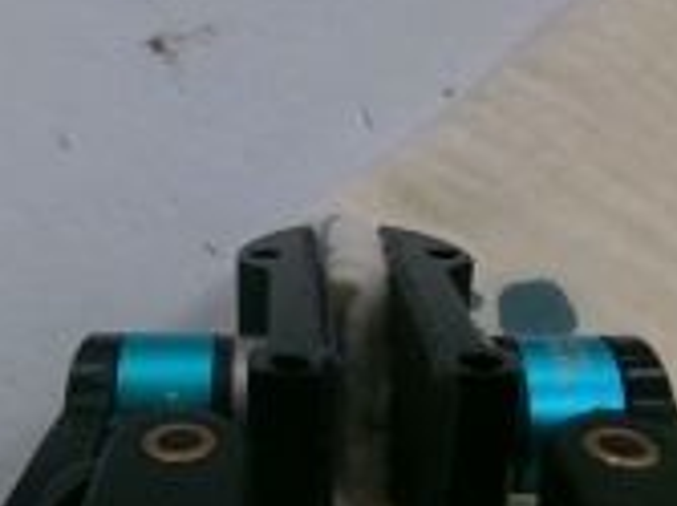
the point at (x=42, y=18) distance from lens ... 6.1 inches.
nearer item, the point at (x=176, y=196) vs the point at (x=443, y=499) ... The point at (x=443, y=499).
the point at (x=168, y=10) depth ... 6.4 inches.
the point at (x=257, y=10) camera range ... 6.5 inches.
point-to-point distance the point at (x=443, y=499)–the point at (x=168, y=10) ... 4.5 inches.
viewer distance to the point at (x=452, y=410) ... 3.0 inches.
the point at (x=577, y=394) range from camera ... 3.2 inches.
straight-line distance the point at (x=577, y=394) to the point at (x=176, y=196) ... 3.1 inches.
